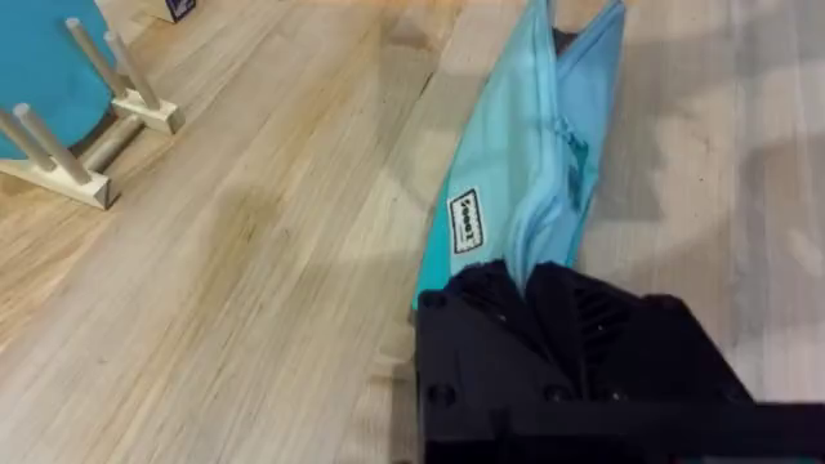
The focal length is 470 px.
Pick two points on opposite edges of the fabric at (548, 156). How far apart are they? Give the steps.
Real size: about 6.7 cm
Edges: (464, 133), (597, 170)
Size in pixels = sqrt((597 - 464)^2 + (170 - 133)^2) = 138 px
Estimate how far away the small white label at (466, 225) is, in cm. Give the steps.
Real size: about 2.9 cm
Edges: (463, 193), (469, 251)
Size in pixels = sqrt((469 - 463)^2 + (251 - 193)^2) = 58 px
Depth = focal length * real size / size in pixels = 470 * 2.9 / 58 = 23.5 cm
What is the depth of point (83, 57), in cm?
28.8
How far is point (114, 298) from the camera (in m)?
0.260
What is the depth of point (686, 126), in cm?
34.8
